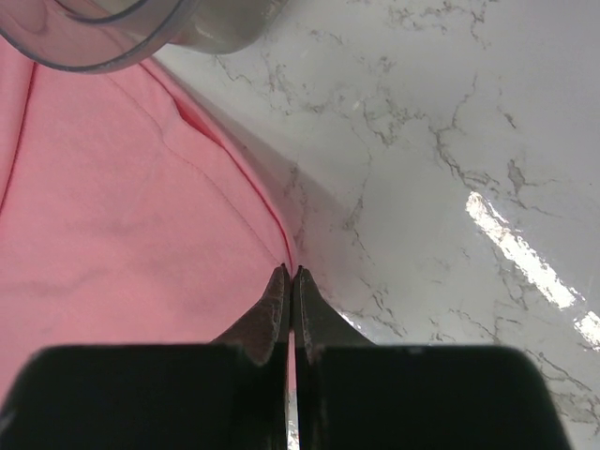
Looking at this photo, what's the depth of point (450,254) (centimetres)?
around 15 cm
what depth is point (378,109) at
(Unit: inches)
around 6 in
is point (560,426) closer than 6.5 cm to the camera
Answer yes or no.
yes
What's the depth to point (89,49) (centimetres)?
around 9 cm
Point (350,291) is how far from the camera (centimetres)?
around 17 cm
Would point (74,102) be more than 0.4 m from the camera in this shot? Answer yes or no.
no
